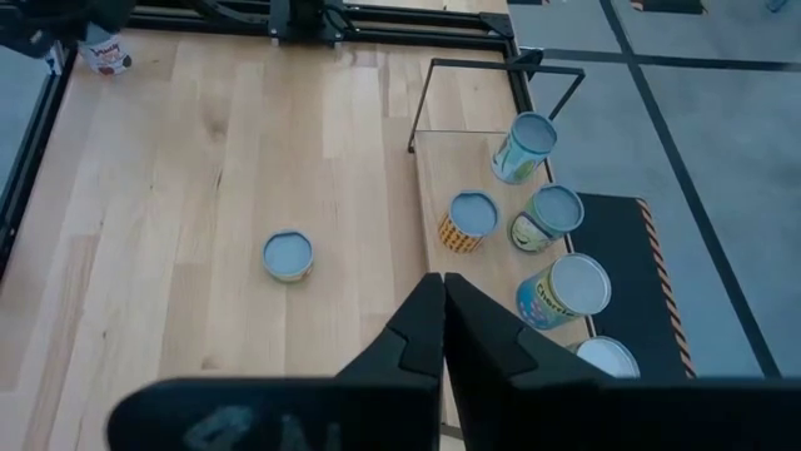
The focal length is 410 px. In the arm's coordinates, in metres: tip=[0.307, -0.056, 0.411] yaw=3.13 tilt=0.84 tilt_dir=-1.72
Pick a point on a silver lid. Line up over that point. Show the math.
Silver lid: at (580, 279)
Spot straight below the gripper: (356, 398)
Gap right in the picture ≈ 0.228 m
Gap up in the picture ≈ 0.111 m
Picture right, in the arm's axes = (cos(yaw), sin(yaw)) = (cos(3.13), sin(3.13)) = (-1.000, 0.012)
Picture up, in the arm's axes = (-sin(yaw), cos(yaw)) = (-0.012, -1.000)
Move = gap right × picture right + gap up × picture up = 0.228 × (-1.000, 0.012) + 0.111 × (-0.012, -1.000) = (-0.229, -0.108) m
Target = tip + move = (0.307, -0.056) + (-0.229, -0.108) = (0.078, -0.164) m
Length of the move = √((-0.229)² + (-0.108)²) = 0.253 m
Lined up before moving (within 0.02 m)? 0.253 ≥ 0.02, so no
